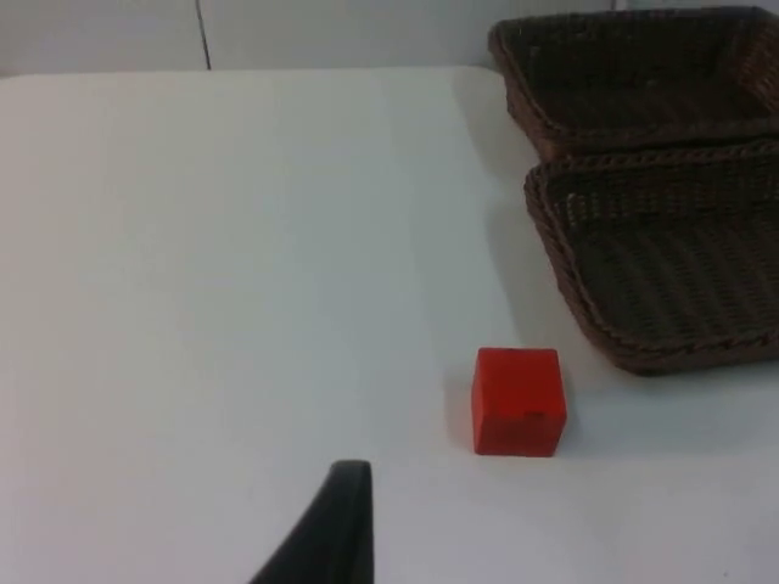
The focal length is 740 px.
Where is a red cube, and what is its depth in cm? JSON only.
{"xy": [521, 400], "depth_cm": 43.6}
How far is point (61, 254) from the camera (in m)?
0.57
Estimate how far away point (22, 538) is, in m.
0.42
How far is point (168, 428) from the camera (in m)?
0.47
